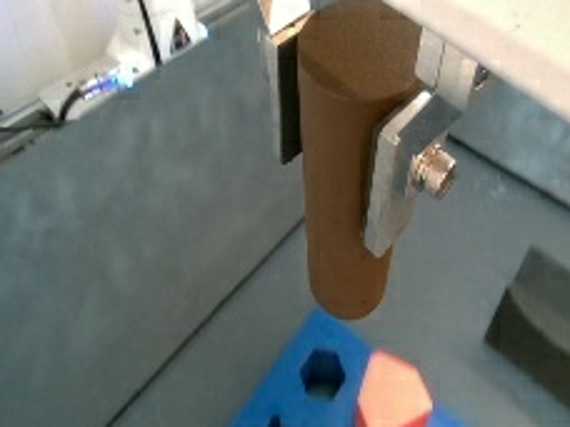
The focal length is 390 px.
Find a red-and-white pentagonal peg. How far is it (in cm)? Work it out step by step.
Position in the image: (393, 410)
Edge pixels: (358, 403), (426, 425)
Size in the image = √((426 − 358)² + (425 − 403)²) = 71 px
Physical size ≈ 5.8 cm
Distance from the camera = focal length × physical size / size in the image = 390 × 5.8 / 71 = 31.9 cm
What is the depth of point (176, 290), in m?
0.437
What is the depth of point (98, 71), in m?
0.630
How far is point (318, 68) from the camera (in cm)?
12.9
